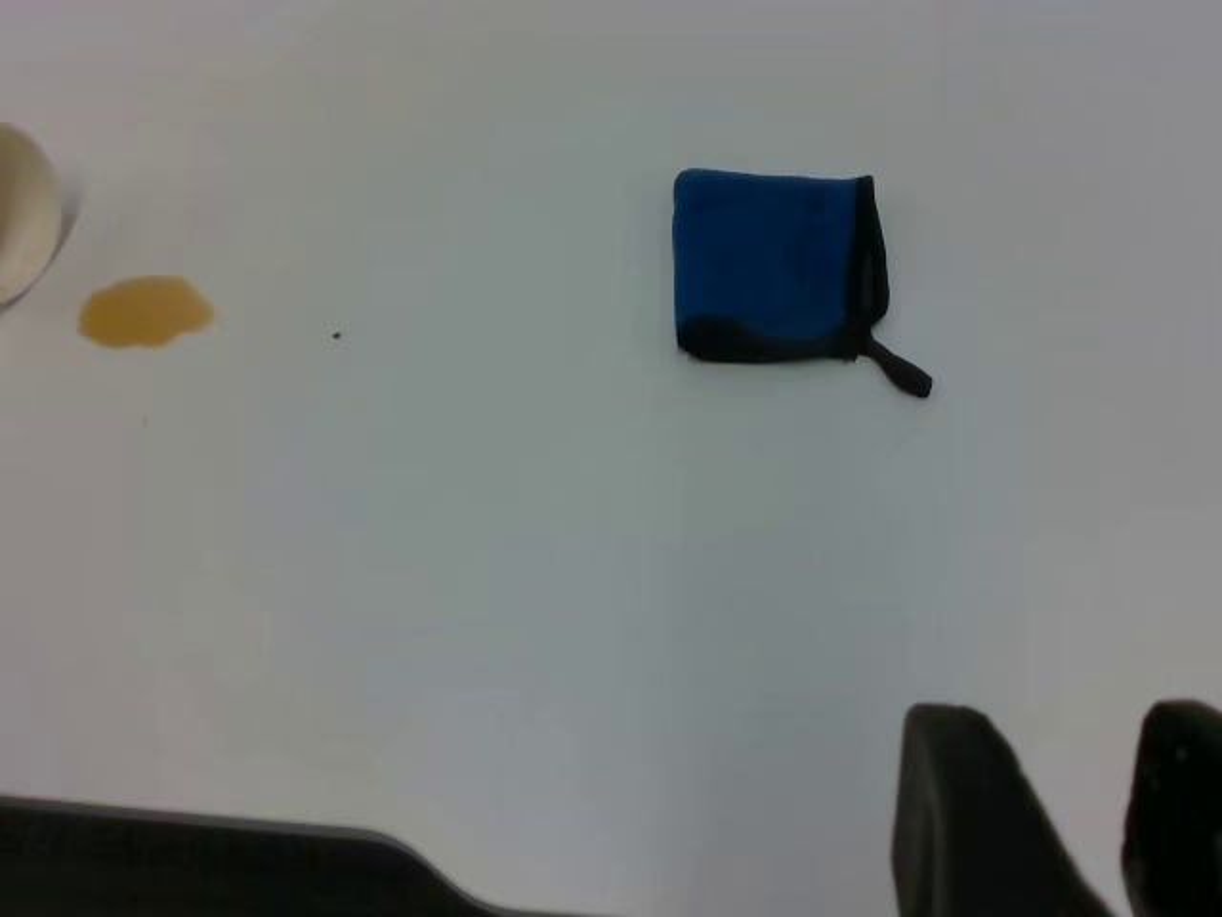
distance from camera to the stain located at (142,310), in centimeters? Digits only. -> 59.6
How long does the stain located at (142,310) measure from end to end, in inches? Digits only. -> 2.6
